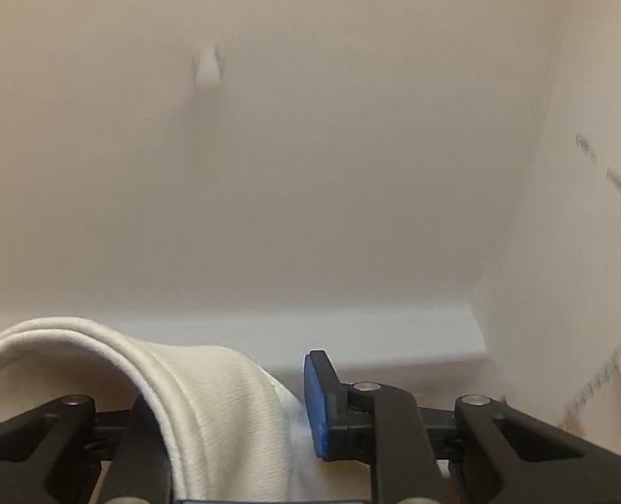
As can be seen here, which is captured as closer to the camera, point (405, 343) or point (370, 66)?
point (370, 66)

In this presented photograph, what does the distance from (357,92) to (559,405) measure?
54.70 inches

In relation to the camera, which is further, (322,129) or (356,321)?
(356,321)

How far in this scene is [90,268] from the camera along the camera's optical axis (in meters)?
2.197

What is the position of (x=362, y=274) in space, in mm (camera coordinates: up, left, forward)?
(-109, -248, 2364)

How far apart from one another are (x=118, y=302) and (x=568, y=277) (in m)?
2.055

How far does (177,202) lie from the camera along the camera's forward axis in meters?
1.991

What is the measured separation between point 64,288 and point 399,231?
166.0 centimetres

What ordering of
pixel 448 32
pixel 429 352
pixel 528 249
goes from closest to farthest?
pixel 448 32 < pixel 528 249 < pixel 429 352

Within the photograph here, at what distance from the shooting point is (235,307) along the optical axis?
2.451 meters

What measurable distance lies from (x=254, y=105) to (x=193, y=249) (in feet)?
2.476

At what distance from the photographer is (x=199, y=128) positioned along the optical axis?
1776 mm

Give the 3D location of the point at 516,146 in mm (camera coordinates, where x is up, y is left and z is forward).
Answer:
(444, -875, 1936)

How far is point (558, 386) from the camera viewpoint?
1.657 metres

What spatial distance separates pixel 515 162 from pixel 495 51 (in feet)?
1.734

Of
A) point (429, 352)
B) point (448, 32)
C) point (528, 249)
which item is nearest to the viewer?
point (448, 32)

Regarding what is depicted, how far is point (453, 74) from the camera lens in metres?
1.711

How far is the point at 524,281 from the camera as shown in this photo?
6.567ft

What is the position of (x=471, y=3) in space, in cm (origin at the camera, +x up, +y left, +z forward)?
(87.3, -58.2, 152.6)

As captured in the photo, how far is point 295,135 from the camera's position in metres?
1.839

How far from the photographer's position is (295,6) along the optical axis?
1497 mm

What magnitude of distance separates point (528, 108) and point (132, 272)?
1905 mm

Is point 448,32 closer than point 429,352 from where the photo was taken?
Yes
